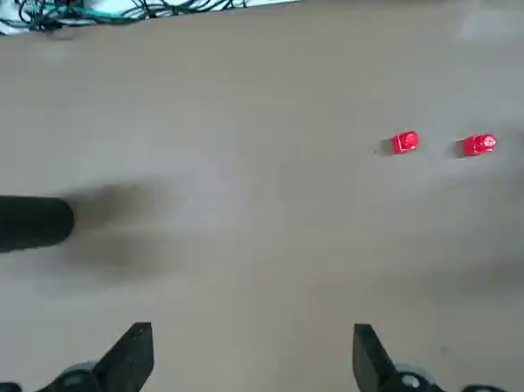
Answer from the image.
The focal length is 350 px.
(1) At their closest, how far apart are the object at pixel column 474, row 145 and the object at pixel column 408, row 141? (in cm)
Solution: 9 centimetres
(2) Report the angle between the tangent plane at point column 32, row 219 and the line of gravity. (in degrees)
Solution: 6 degrees
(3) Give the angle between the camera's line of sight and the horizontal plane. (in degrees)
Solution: 86 degrees
